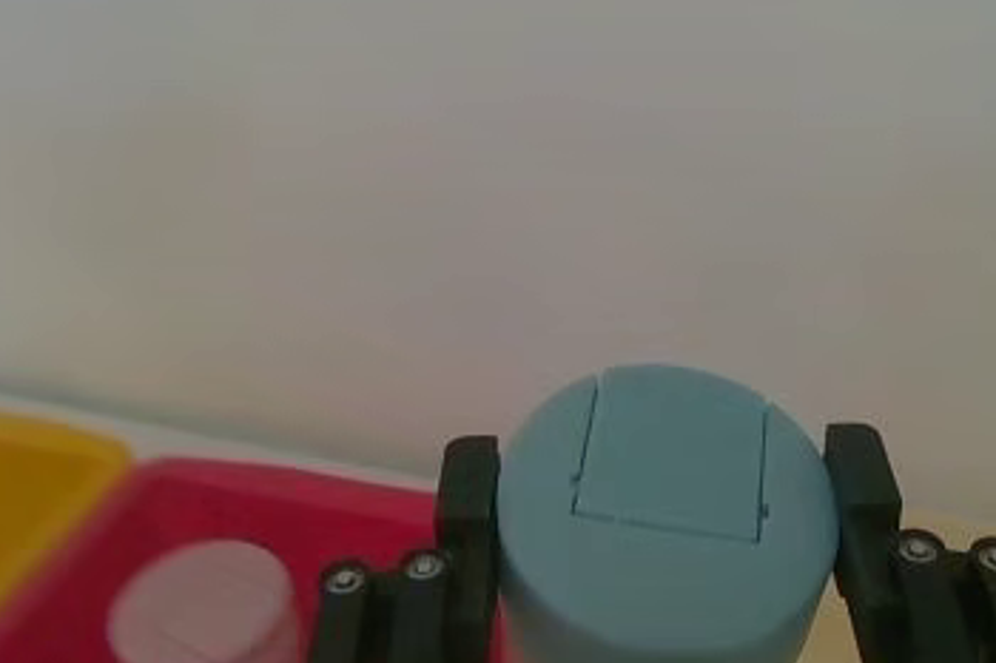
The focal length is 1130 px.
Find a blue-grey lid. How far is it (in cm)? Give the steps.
Location: (658, 530)
Opposite edges: (502, 540), (835, 527)
Apparent span = sqrt((835 - 502)**2 + (540 - 527)**2) = 333 px
Actual span ~ 4.5 cm
Distance from the camera = focal length * actual span / apparent span = 1130 * 4.5 / 333 = 15.3 cm
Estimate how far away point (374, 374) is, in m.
0.477
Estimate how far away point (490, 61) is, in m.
0.393
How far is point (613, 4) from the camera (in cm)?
37.4
